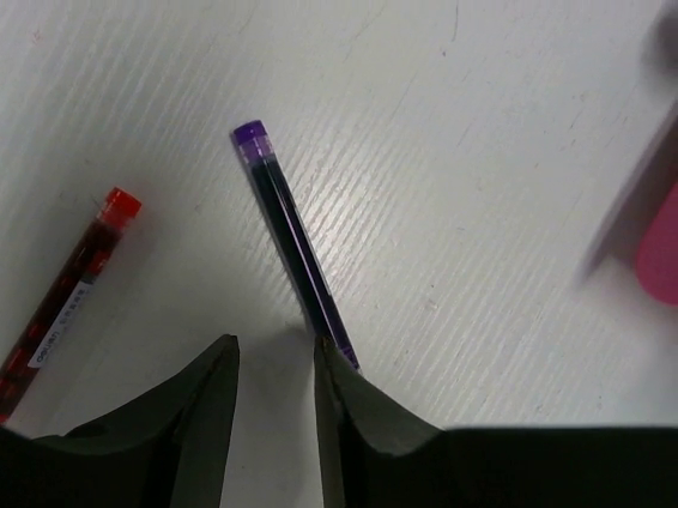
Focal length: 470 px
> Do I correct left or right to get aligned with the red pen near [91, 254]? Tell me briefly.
Left, judging by the image.
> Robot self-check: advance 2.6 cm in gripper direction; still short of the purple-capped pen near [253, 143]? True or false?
True
